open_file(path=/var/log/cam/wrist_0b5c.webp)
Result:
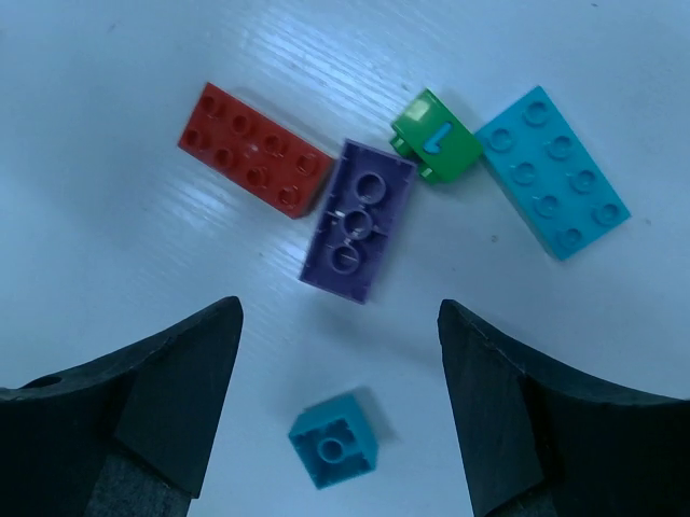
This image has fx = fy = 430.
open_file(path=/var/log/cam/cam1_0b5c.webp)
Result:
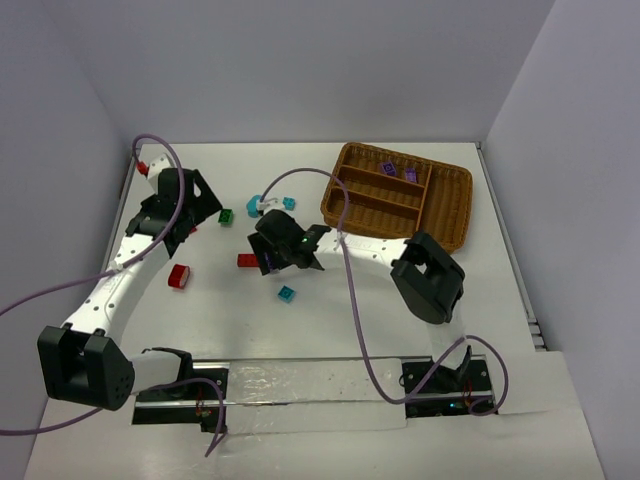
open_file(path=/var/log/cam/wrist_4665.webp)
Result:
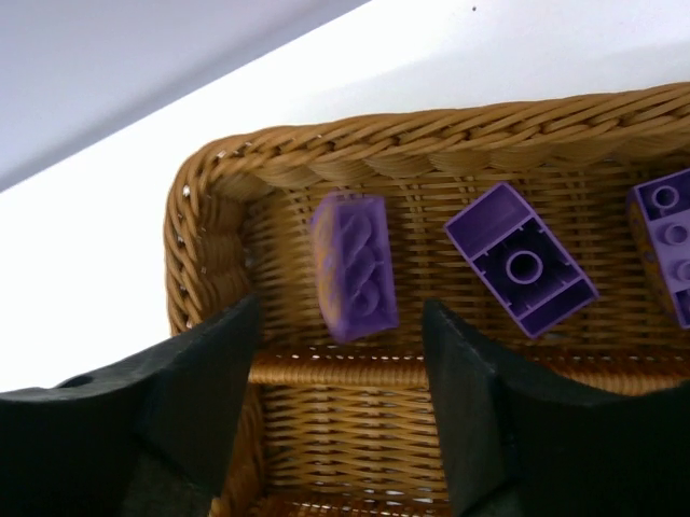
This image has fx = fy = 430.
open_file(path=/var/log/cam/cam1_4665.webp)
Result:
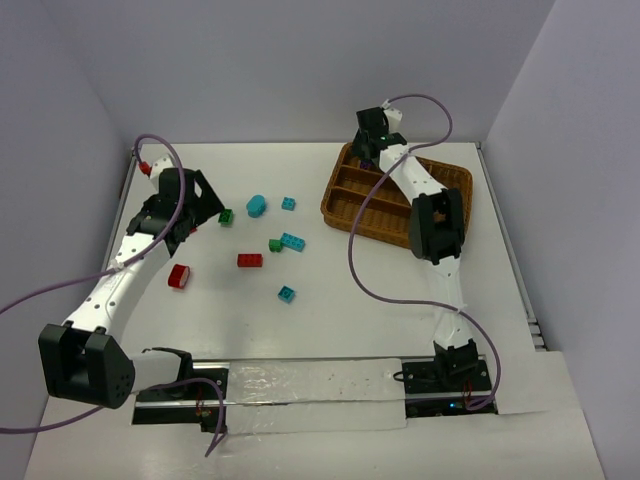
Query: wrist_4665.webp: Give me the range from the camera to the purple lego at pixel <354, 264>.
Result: approximately 19.4 centimetres
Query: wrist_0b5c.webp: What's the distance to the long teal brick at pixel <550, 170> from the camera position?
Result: approximately 16.6 centimetres
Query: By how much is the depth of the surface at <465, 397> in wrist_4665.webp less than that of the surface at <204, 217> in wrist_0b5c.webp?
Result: 11.2 centimetres
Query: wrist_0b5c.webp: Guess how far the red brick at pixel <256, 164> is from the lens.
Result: approximately 18.0 centimetres
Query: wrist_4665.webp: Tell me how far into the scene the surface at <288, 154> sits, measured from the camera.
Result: approximately 17.6 centimetres
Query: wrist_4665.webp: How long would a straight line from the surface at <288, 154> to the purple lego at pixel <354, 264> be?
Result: approximately 5.7 centimetres
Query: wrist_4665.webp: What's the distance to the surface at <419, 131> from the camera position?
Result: approximately 16.4 centimetres
